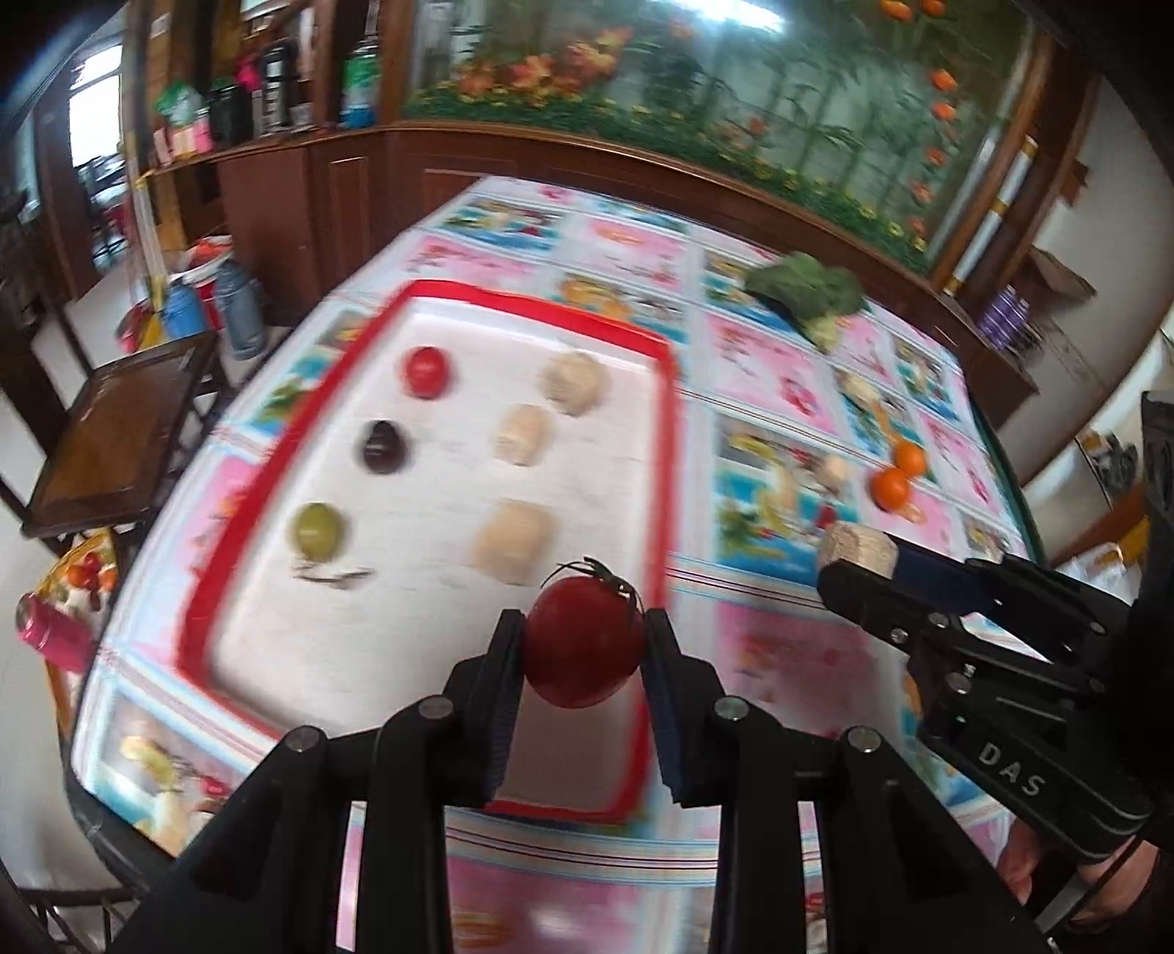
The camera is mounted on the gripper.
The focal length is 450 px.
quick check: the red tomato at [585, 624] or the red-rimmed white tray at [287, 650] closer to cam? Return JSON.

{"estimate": "red tomato"}

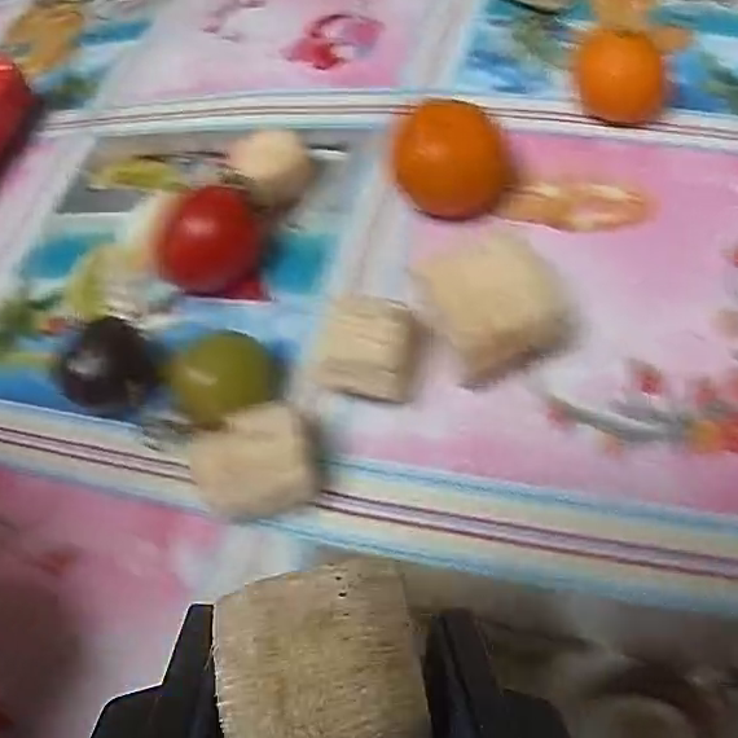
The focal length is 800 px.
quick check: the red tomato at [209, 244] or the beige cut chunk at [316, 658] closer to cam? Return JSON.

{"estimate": "beige cut chunk"}

